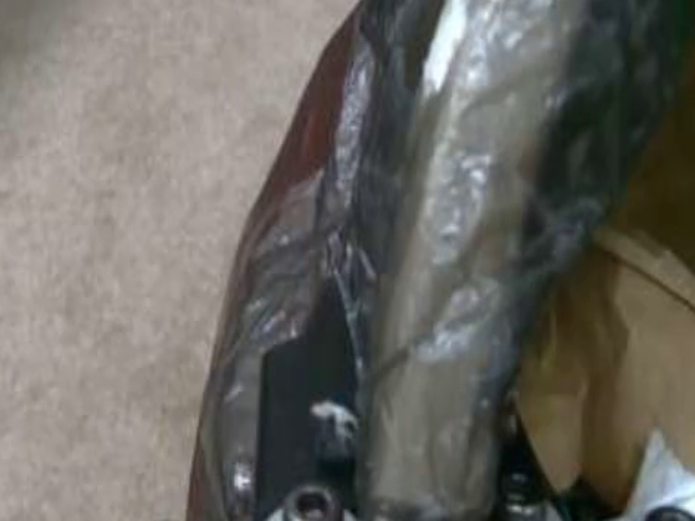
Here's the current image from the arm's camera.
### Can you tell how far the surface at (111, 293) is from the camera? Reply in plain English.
The camera is separated from the surface at (111, 293) by 0.445 m.

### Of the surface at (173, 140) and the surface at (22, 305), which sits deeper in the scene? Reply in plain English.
Seen from the camera, of the surface at (173, 140) and the surface at (22, 305) the further one is the surface at (173, 140).

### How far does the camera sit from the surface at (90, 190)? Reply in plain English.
Seen from the camera, the surface at (90, 190) lies at a depth of 0.488 m.

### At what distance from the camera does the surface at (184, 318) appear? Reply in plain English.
In this image, the depth of the surface at (184, 318) is roughly 0.441 m.

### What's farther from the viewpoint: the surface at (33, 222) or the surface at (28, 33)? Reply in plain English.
Between the surface at (33, 222) and the surface at (28, 33), the object deeper in the scene is the surface at (28, 33).

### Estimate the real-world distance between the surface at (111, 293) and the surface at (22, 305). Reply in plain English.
The actual distance between the surface at (111, 293) and the surface at (22, 305) is close to 0.056 m.

